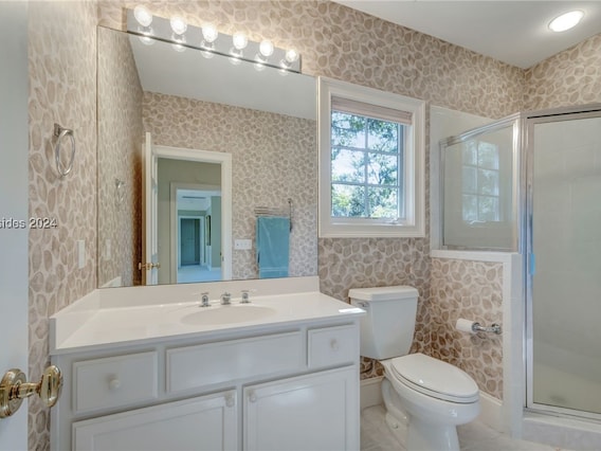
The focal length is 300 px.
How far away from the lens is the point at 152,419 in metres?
1.06

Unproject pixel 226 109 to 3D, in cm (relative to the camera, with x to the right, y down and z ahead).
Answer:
(-40, -64, 169)

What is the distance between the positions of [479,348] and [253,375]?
1463mm

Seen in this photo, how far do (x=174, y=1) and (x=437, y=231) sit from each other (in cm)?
214

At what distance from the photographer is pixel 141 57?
1555mm

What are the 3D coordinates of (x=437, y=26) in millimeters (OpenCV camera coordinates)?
(964, -1391, 2089)

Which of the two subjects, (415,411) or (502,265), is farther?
(502,265)

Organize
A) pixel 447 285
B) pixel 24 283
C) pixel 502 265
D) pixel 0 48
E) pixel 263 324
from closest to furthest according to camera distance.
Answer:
pixel 0 48, pixel 24 283, pixel 263 324, pixel 502 265, pixel 447 285

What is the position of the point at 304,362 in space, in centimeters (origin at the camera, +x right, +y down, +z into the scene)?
(2, 58, 127)

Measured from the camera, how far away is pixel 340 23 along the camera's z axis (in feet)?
6.35

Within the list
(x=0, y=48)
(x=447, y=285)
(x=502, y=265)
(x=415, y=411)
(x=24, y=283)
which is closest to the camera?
(x=0, y=48)

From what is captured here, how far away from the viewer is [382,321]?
179cm

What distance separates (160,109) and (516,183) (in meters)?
2.10

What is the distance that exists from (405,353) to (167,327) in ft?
4.61

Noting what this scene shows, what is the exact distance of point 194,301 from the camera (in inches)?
61.7

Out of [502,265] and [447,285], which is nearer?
[502,265]

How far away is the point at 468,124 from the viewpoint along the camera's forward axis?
2341 mm

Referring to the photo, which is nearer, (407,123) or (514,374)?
(514,374)

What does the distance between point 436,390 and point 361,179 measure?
1.30m

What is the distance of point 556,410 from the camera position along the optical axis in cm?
171

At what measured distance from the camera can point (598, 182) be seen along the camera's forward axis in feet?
6.32

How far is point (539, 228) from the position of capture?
6.33ft

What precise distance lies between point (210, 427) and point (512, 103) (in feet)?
10.4
